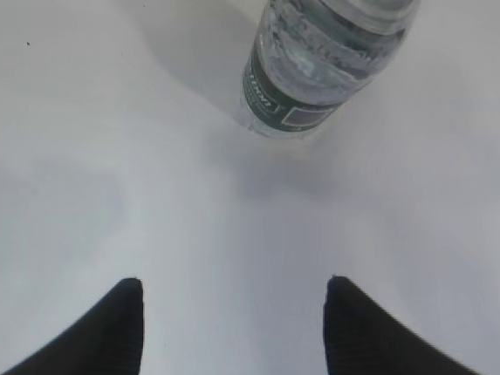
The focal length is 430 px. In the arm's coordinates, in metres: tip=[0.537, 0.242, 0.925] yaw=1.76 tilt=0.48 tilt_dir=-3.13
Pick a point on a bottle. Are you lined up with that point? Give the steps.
Bottle: pixel (319, 50)
Spot straight below the gripper: (208, 270)
Error right in the image ~ 0.034 m
Error up in the image ~ 0.091 m
Image right, in the arm's axes = (cos(yaw), sin(yaw)) = (cos(1.76), sin(1.76)) = (-0.188, 0.982)
Image up, in the arm's axes = (-sin(yaw), cos(yaw)) = (-0.982, -0.188)
Move = error right * image right + error up * image up = 0.034 * (-0.188, 0.982) + 0.091 * (-0.982, -0.188) = (-0.096, 0.016) m
Target = tip + move = (0.537, 0.242) + (-0.096, 0.016) = (0.441, 0.258) m
Distance to move = sqrt((-0.096)**2 + 0.016**2) = 0.097 m
Lined up (within 0.02 m)? 0.097 >= 0.02, so no
